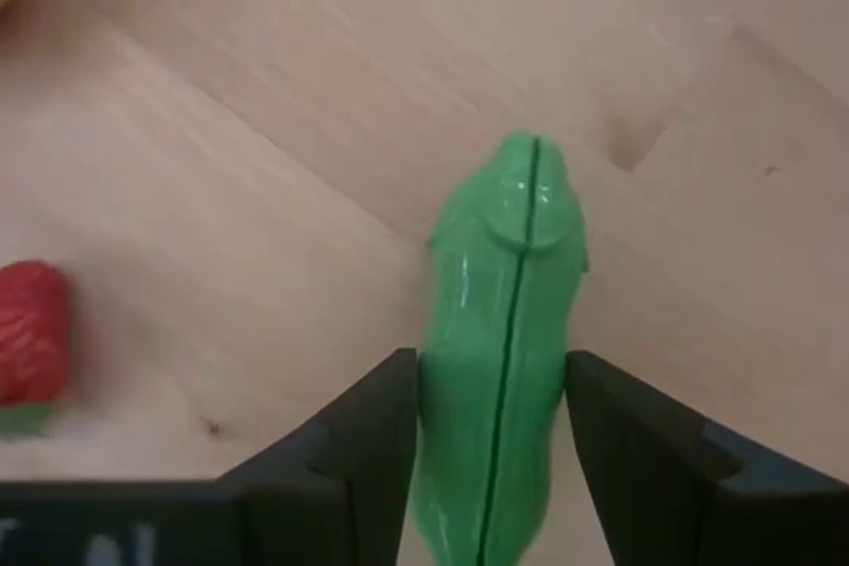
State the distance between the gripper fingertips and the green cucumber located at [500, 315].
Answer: around 0.012 meters
